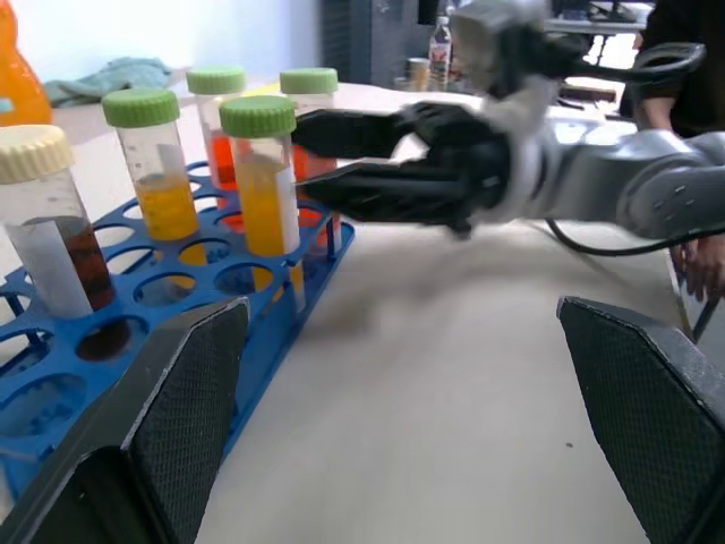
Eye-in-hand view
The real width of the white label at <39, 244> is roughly 16 millimeters.
